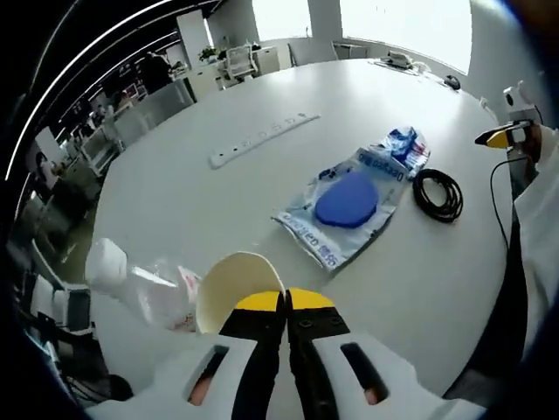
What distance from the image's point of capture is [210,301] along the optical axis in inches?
4.56

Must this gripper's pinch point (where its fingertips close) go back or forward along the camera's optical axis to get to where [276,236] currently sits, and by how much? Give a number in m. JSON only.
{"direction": "forward", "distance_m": 0.128}

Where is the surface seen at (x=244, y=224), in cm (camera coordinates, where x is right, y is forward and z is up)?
(-6.1, 27.1, -2.4)

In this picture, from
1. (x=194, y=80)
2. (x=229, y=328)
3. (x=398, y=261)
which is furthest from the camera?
(x=194, y=80)

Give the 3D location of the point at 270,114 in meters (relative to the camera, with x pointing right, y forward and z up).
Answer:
(-0.041, 0.476, 0.266)

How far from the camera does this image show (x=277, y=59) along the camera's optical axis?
8.179ft

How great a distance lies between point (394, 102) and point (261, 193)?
55.0 cm

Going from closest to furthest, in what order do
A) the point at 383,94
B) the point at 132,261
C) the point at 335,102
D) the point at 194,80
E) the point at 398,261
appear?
the point at 398,261, the point at 132,261, the point at 335,102, the point at 383,94, the point at 194,80

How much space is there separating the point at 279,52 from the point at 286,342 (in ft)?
12.657

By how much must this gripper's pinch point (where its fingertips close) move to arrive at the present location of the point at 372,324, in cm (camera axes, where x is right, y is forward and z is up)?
(10.3, 4.0, -8.3)

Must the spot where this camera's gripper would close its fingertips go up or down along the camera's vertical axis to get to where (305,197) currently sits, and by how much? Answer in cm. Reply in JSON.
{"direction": "up", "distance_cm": 6.6}

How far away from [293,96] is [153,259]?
0.603m

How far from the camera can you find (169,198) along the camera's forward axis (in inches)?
13.26

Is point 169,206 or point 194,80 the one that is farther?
point 194,80

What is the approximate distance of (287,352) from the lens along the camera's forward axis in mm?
160

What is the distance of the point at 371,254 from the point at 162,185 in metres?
0.443

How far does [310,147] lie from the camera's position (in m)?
0.357

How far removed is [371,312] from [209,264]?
0.223 m

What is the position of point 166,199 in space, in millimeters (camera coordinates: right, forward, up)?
(-254, 337, 19)

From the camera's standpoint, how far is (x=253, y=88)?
0.663m

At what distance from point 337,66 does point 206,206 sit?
3.535ft

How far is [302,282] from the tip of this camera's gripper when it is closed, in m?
0.095

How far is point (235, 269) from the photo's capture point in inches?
4.79

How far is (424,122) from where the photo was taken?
1.268 ft

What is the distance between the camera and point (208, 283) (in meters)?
0.122

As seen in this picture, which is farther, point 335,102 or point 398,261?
point 335,102

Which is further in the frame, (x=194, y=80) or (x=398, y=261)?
(x=194, y=80)
